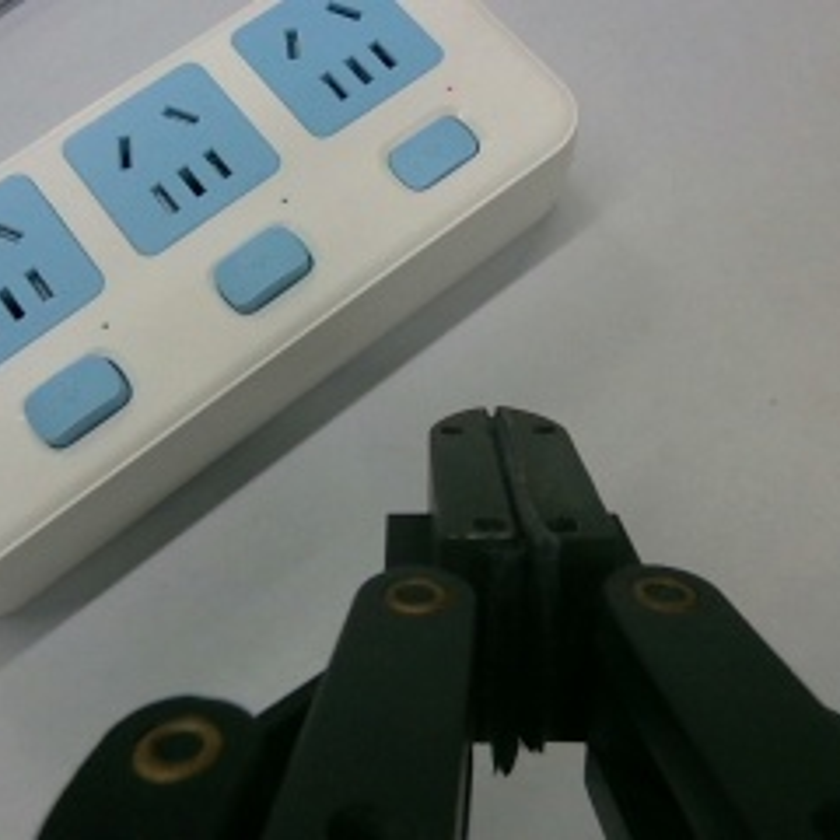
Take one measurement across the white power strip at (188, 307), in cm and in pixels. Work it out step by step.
Real span ≈ 7.3 cm
Opposite edges: (67, 122), (261, 417)
Span in pixels = √((261 - 67)² + (417 - 122)²) = 353 px
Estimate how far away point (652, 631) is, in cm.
6.7
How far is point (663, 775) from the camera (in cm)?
6.1
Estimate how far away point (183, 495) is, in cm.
16.5
